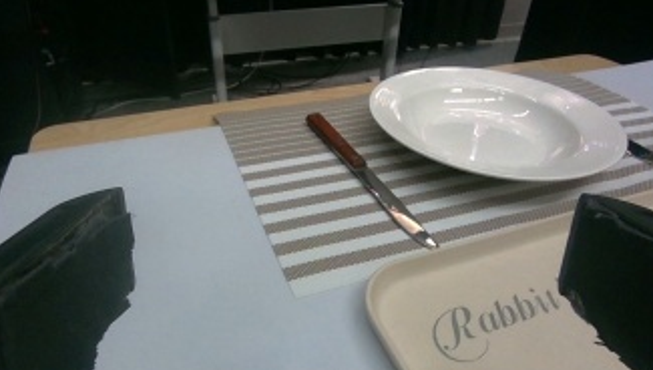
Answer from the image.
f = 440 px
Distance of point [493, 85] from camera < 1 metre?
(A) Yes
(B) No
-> A
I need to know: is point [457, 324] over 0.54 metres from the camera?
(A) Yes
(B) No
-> B
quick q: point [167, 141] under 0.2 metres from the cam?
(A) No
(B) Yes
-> A
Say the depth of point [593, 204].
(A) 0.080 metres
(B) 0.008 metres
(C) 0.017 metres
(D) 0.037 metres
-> A
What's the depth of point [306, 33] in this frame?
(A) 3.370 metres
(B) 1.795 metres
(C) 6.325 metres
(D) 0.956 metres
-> B
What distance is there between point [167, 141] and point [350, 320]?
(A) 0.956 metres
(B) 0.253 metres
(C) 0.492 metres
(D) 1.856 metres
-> B
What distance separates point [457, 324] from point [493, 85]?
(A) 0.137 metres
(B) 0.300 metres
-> B
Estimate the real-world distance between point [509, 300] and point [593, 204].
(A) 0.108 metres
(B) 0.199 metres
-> B
